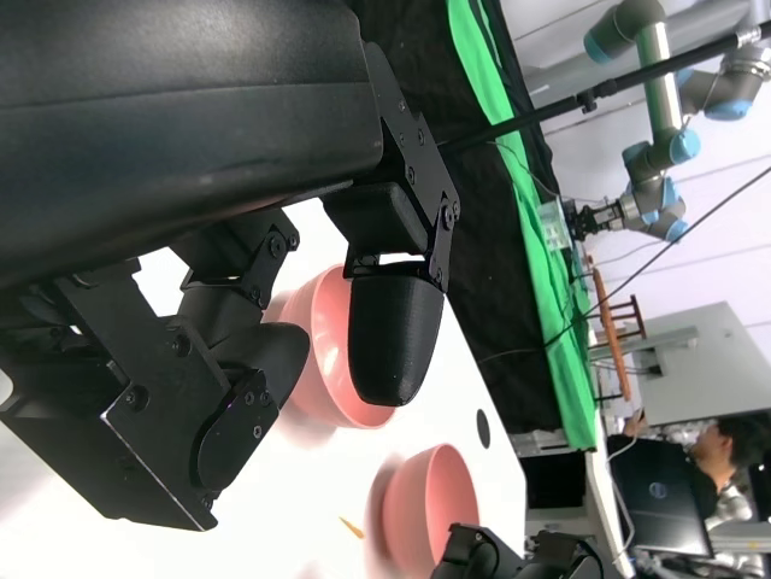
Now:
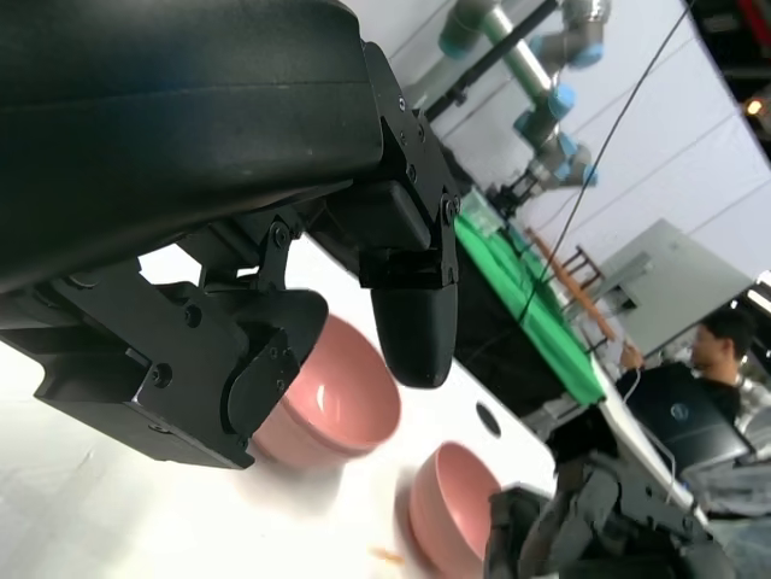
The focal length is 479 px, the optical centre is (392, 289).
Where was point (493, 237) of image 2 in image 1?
[556, 253]
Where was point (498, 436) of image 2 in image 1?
[486, 446]
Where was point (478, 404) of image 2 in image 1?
[480, 411]
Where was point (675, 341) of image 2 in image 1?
[684, 425]
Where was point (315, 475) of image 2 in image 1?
[315, 424]
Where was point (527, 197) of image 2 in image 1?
[603, 227]
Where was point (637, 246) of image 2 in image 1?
[690, 318]
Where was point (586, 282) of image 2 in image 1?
[625, 333]
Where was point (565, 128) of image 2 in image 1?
[673, 174]
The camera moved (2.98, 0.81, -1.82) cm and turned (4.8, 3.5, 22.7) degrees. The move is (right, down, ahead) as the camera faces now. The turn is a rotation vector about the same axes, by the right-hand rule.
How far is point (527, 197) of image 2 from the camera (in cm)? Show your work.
Same point in image 1: (603, 227)
Lens distortion: small
With the camera's turn undone = (603, 227) rotated by (-4.8, -3.5, -22.7) degrees = (536, 199)
Shift in x = 536 - 527 = 9 px, too small to triangulate
Depth by eye ≈ 146.8 cm
